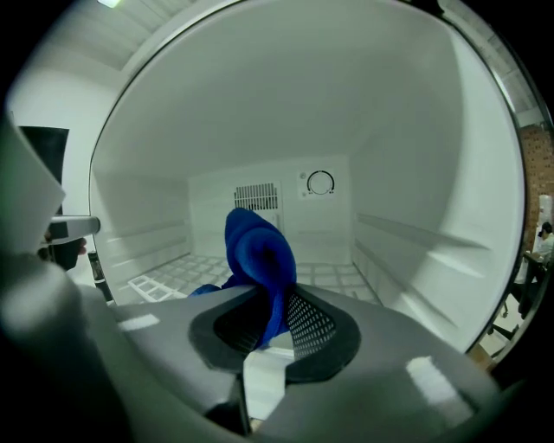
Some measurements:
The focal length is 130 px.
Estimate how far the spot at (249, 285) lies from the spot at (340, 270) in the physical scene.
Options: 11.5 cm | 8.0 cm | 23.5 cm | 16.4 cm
16.4 cm

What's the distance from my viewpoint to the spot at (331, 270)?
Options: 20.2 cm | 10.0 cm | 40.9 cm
20.2 cm

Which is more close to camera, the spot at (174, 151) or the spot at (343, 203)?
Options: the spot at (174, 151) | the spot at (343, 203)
the spot at (174, 151)

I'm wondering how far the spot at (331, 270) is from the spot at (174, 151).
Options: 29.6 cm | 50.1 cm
29.6 cm

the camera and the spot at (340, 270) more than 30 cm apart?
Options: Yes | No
No

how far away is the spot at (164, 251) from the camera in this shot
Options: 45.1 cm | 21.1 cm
21.1 cm

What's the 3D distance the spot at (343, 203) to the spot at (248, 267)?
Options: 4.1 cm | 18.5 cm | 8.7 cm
18.5 cm

